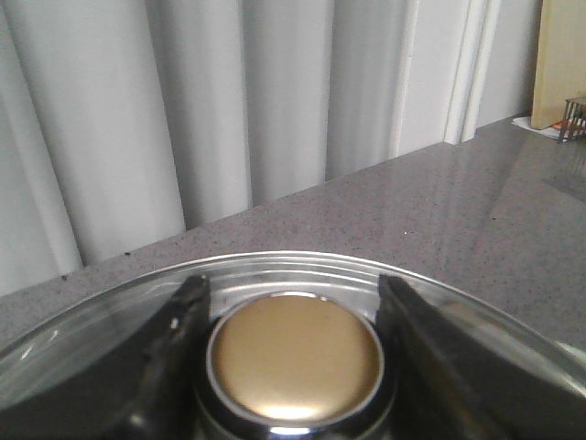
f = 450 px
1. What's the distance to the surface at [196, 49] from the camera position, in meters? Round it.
0.47m
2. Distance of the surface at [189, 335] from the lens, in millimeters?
87mm
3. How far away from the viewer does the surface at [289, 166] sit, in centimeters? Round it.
63cm
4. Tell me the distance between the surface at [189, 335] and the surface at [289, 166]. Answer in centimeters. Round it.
55cm
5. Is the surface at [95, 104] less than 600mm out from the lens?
yes
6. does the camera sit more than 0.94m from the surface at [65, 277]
no
